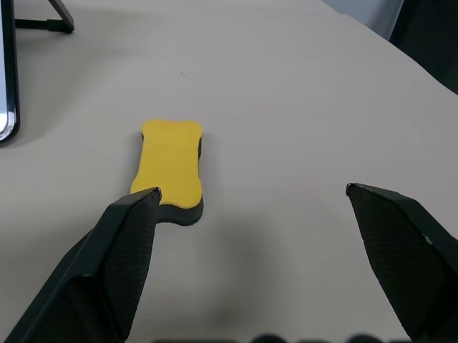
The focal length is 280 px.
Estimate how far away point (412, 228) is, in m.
0.068
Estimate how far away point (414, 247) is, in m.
0.068
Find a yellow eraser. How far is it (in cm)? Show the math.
Location: (170, 151)
Endpoints: (139, 162), (198, 165)
Size in the image = √((198 − 139)² + (165 − 162)²) = 59 px
Real size ≈ 3.1 cm
Depth = focal length × real size / size in the image = 280 × 3.1 / 59 = 14.7 cm
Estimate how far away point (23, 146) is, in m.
0.164
